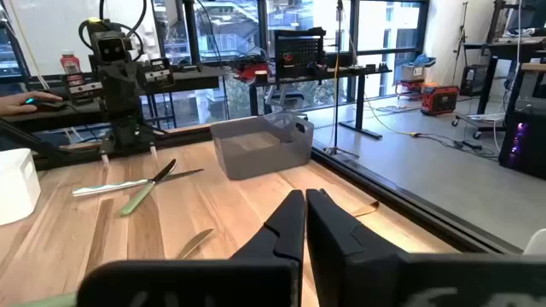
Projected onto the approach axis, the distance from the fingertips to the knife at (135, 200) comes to 315 millimetres.
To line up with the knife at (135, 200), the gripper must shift left.
